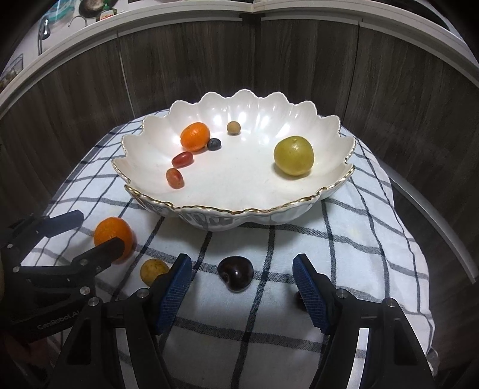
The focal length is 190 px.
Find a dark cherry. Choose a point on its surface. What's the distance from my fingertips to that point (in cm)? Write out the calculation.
Where the fingertips would meet: pixel (243, 256), depth ~ 12.9 cm
Dark cherry: pixel (235, 273), depth ~ 13.0 cm
Forward = object depth - fingertip depth = 13.0 - 12.9 = 0.1 cm
Right of the fingertips ~ -0.6 cm
Down from the fingertips ~ 1.4 cm
Straight-line distance = sqrt(forward**2 + right**2 + down**2) = sqrt(0.1**2 + (-0.6)**2 + 1.4**2) = 1.5 cm
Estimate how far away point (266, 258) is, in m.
0.158
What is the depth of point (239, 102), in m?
0.290
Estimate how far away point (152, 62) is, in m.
0.356
